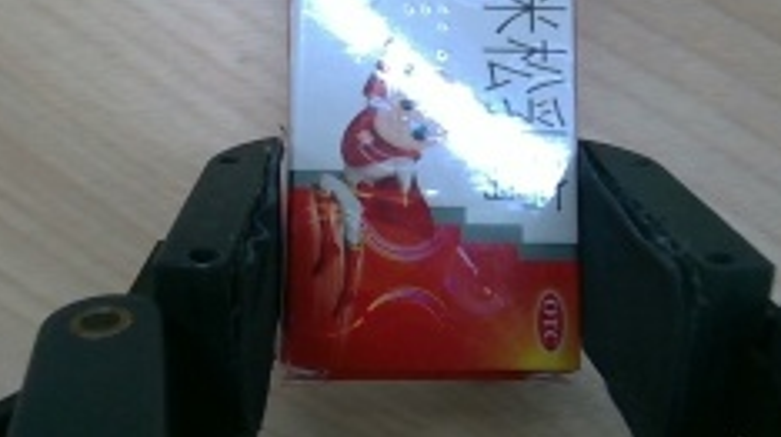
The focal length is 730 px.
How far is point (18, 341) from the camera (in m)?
0.12
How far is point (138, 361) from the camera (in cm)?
6.4
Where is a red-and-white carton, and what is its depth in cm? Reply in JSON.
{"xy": [432, 51], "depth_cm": 9.4}
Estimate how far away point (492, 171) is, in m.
0.09
